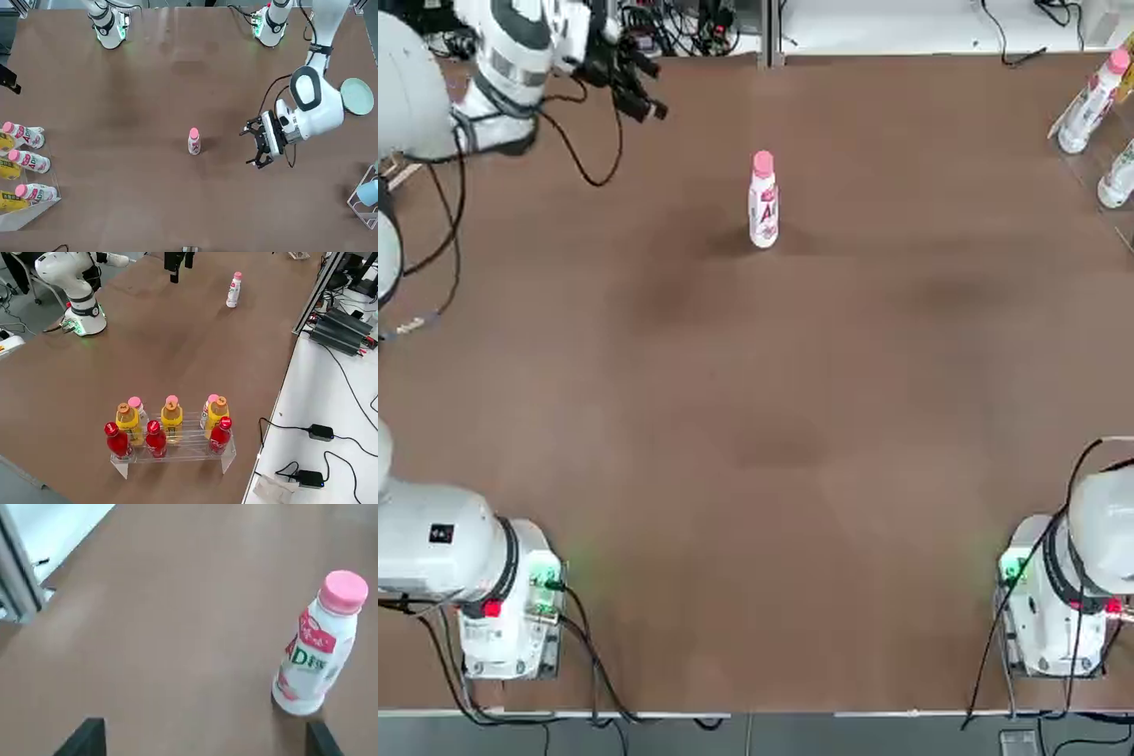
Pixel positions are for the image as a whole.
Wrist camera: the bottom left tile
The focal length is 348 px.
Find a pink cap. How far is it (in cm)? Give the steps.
Location: (345, 590)
Edges: (322, 581), (363, 602)
Apparent size = sqrt((363 - 322)^2 + (602 - 581)^2) = 46 px
True size ≈ 3.9 cm
Depth = focal length * true size / apparent size = 348 * 3.9 / 46 = 29.5 cm
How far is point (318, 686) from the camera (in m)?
0.384
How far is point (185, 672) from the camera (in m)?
0.465
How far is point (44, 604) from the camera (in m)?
0.514
